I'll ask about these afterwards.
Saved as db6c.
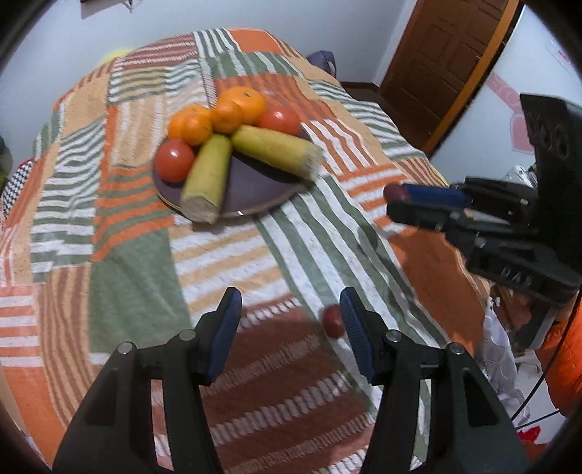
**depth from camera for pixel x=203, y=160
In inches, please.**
About 7.1 inches.

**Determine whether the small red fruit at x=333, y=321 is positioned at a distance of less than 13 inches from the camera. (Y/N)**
Y.

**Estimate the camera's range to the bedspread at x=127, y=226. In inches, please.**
About 6.9 inches.

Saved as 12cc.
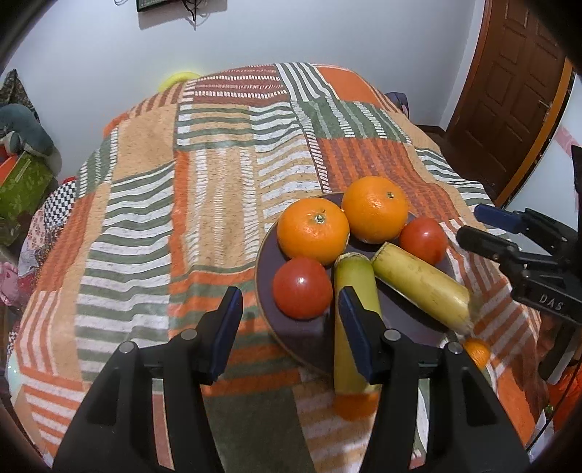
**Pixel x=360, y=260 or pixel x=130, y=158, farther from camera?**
Pixel x=130, y=158.

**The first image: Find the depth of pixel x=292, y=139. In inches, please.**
About 7.7 inches.

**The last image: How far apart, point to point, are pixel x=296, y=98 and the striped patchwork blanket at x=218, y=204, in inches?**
About 10.6 inches.

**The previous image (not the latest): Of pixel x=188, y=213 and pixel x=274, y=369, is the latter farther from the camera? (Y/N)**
N.

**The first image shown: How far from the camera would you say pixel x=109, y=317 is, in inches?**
About 5.5 inches.

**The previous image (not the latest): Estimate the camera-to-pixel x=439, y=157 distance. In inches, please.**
About 40.9 inches.

